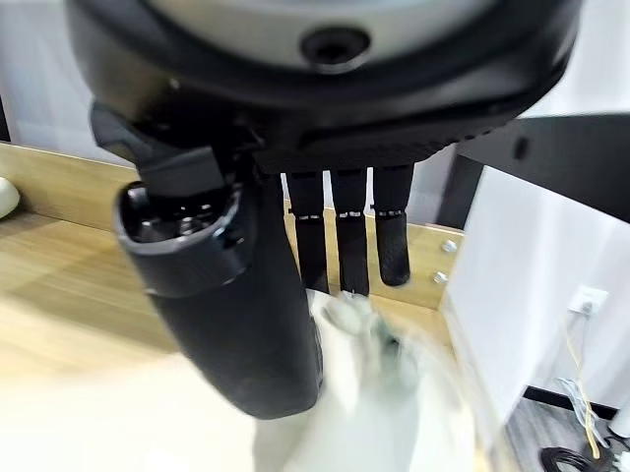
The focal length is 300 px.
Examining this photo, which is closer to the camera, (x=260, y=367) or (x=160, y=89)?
(x=160, y=89)

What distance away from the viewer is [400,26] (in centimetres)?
4.0

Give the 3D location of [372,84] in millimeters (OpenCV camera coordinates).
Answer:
(10, -26, 48)

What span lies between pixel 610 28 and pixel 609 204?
0.21m

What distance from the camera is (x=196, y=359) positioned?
69 mm

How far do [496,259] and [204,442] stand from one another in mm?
213

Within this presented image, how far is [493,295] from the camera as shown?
22.3 cm

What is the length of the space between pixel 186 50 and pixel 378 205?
0.378ft

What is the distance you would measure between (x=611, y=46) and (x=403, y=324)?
22.7cm

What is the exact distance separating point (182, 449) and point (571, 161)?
17.1 centimetres

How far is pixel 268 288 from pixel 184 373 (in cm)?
13.2

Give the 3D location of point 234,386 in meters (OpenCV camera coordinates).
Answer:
(-0.020, 0.036, 0.074)

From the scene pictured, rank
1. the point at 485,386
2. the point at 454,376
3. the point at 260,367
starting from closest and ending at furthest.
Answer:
the point at 260,367 → the point at 454,376 → the point at 485,386

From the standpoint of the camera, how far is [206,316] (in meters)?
0.06

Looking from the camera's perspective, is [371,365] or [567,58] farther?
[371,365]

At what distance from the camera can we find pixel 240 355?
0.07m

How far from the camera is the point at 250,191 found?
0.197 feet

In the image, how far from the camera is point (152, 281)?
0.183ft

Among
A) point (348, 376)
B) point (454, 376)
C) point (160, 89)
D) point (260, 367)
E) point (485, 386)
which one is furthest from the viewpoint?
point (485, 386)

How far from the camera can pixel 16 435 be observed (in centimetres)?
12.1

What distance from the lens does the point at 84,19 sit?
0.134ft

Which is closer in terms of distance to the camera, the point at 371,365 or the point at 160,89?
the point at 160,89

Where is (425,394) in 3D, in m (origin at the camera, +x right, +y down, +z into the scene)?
(0.059, 0.080, 0.158)
